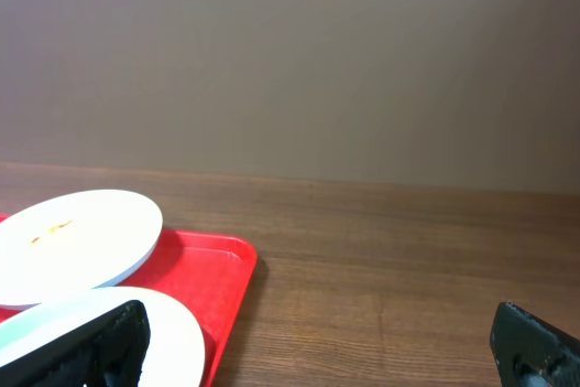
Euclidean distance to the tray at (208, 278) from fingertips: 31.1 centimetres
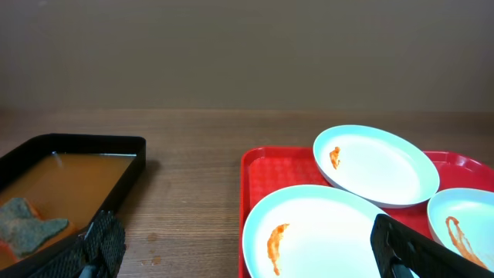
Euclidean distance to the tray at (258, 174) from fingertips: 30.2 centimetres
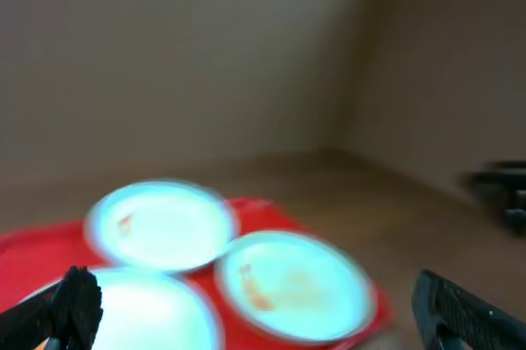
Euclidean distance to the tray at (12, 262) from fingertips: 36.4 centimetres
